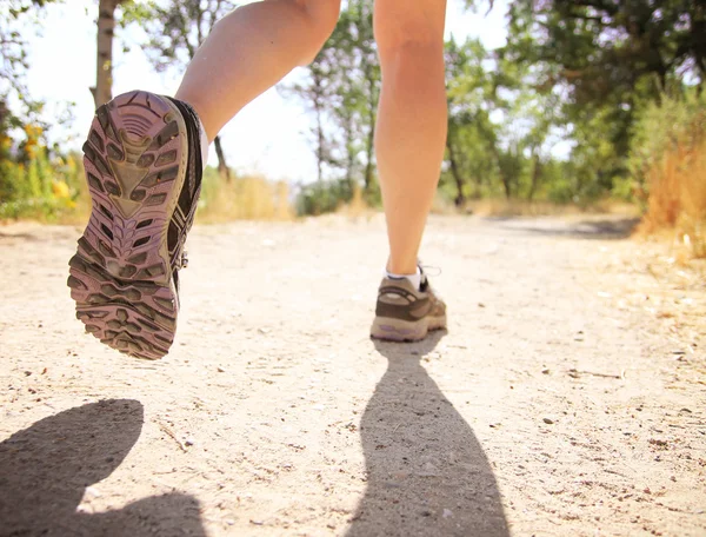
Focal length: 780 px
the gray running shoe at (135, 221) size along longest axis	25.5 cm
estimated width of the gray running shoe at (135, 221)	9.8 cm
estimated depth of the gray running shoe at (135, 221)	77.3 cm
